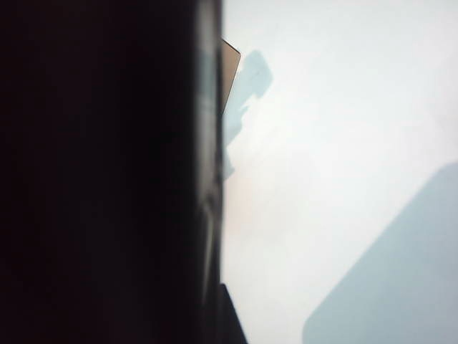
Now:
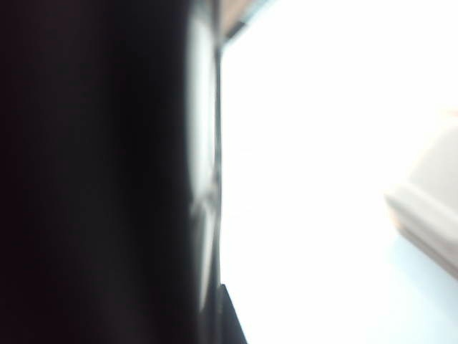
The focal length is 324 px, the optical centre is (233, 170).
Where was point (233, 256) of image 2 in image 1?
[253, 125]
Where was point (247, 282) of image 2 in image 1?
[261, 152]
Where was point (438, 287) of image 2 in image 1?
out of view
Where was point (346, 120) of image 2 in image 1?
out of view
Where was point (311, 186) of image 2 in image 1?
[377, 52]
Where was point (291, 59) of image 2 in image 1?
out of view
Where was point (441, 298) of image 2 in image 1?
out of view
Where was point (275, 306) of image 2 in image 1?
[283, 179]
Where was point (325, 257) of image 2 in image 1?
[364, 134]
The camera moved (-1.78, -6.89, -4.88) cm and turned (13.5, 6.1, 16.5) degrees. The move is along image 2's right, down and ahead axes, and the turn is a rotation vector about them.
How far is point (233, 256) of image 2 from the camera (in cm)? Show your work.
Match in image 1: (253, 125)
Lens distortion: small
Corrected for the turn = (253, 125) rotated by (-13.5, -6.1, -16.5) degrees = (216, 202)
Parallax in y = 202 - 256 = -54 px
Pixels from centre = 202 - 170 = 32 px
Depth = (focal length · move down - pixels from centre · move ahead) / parallax = (324 · (-6.89) - 32 · (-4.88)) / (-54) = (-2232.36 - (-156.16)) / (-54) = -2076.2 / (-54) = 38.4 cm
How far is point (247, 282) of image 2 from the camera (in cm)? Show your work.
Match in image 1: (261, 152)
Lens distortion: small
Corrected for the turn = (261, 152) rotated by (-13.5, -6.1, -16.5) degrees = (232, 226)
Parallax in y = 226 - 282 = -56 px
Pixels from centre = 226 - 170 = 56 px
Depth = (focal length · move down - pixels from centre · move ahead) / parallax = (324 · (-6.89) - 56 · (-4.88)) / (-56) = (-2232.36 - (-273.28)) / (-56) = -1959.08 / (-56) = 35.0 cm
